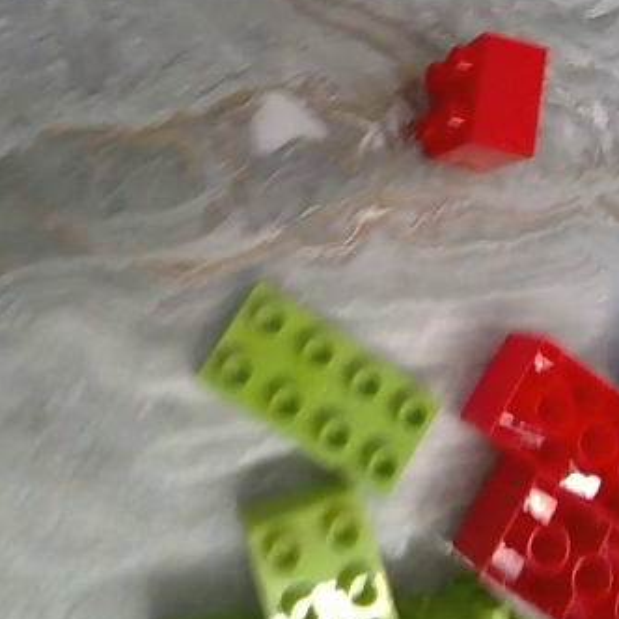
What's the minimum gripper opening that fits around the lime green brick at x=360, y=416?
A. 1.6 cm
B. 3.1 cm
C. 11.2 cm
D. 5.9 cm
B
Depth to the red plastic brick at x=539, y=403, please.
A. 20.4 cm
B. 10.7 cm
A
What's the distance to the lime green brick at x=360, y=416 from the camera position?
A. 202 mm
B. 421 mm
A
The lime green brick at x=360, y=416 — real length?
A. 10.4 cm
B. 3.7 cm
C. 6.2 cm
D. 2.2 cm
C
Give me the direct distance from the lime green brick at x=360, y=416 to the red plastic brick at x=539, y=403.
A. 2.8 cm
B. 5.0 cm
B
